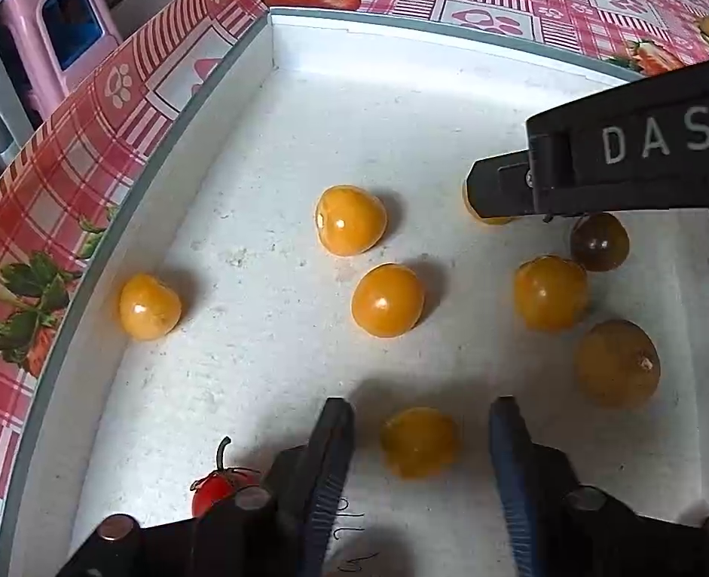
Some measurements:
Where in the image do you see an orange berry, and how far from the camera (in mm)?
<420, 443>, 110 millimetres
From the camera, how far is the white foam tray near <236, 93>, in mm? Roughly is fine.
193 millimetres
